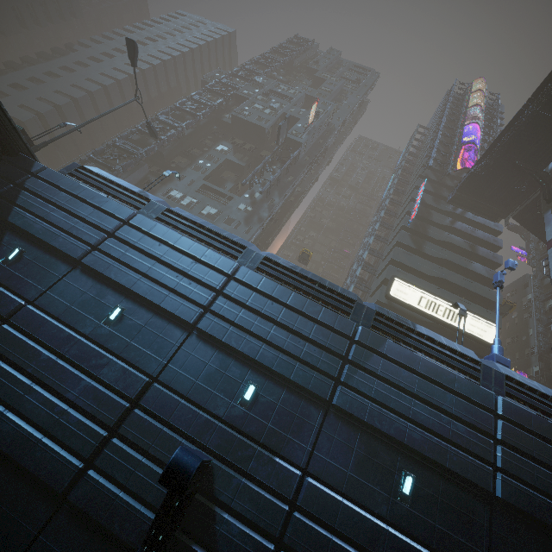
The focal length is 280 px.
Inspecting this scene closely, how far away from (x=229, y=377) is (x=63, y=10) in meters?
93.8

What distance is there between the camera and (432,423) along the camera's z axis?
33.3 ft

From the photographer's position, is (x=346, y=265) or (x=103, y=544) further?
(x=346, y=265)

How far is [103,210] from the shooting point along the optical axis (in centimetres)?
1373

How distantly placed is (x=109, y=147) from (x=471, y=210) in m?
45.9

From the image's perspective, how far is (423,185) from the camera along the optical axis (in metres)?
35.0

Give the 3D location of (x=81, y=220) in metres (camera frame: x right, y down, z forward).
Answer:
(-9.41, -2.69, 13.36)

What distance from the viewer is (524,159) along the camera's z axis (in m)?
28.8

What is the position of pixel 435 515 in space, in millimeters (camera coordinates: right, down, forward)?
(5094, 7662, 8836)

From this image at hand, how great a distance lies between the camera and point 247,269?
12844 millimetres

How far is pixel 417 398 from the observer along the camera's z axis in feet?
35.2

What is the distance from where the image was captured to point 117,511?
7766mm

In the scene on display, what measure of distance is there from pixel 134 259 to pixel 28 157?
955 centimetres

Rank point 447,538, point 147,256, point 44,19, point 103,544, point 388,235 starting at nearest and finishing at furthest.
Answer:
point 103,544 → point 447,538 → point 147,256 → point 388,235 → point 44,19

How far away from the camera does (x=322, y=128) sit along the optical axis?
46344mm

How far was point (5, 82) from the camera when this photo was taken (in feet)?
143

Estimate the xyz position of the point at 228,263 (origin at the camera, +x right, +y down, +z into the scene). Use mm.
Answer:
(-2195, -584, 12891)

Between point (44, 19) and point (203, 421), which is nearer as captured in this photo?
point (203, 421)

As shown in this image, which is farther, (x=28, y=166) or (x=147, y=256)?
(x=28, y=166)

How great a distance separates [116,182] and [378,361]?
16.3 m

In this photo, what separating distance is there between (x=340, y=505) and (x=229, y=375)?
210 inches

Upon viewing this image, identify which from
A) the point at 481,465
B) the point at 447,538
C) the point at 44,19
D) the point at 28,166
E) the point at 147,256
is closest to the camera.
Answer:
the point at 447,538

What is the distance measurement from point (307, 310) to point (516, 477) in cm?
921
